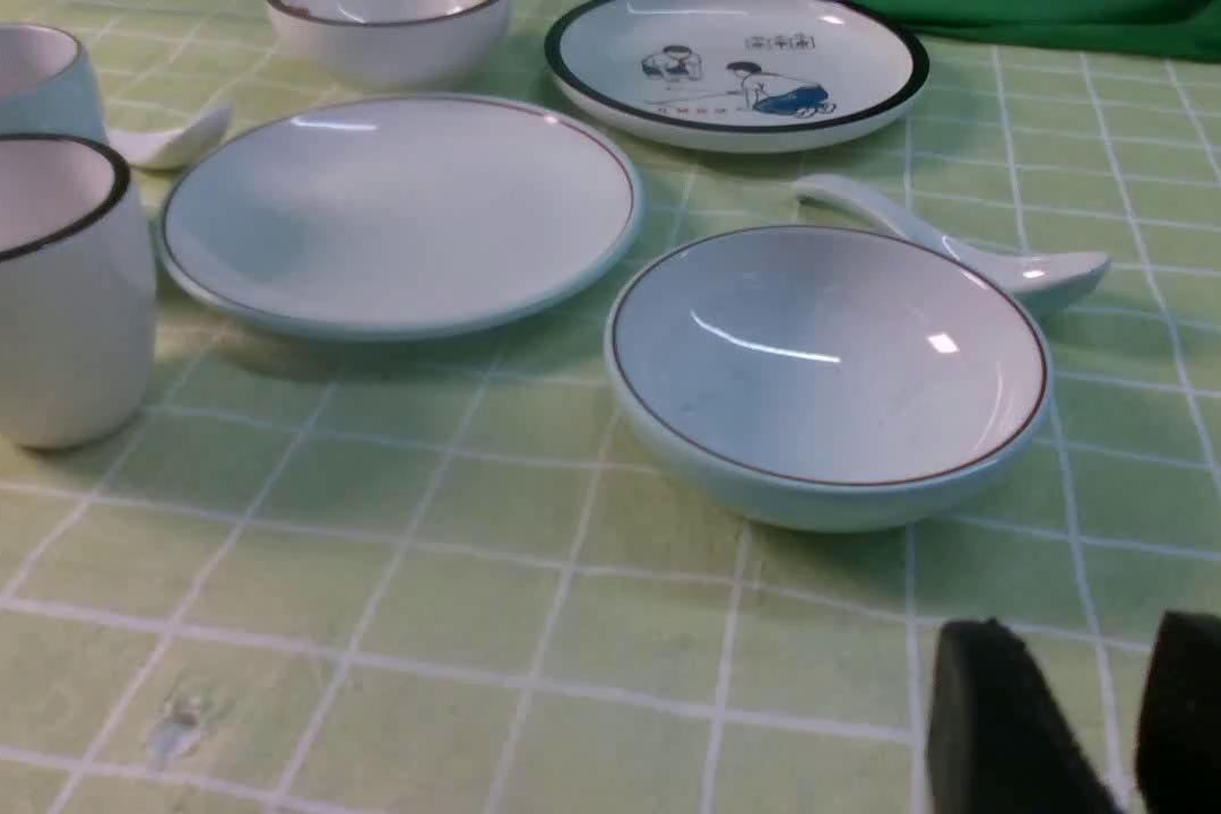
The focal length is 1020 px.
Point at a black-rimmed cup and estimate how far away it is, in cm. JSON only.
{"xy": [43, 282], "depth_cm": 26.4}
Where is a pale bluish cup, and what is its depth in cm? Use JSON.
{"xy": [20, 67], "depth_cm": 37.2}
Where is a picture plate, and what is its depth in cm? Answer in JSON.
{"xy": [734, 67], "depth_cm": 53.7}
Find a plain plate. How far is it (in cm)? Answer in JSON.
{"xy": [401, 216], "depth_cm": 41.5}
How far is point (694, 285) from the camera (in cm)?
33.3
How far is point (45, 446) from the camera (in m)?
0.308
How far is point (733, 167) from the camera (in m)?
0.464
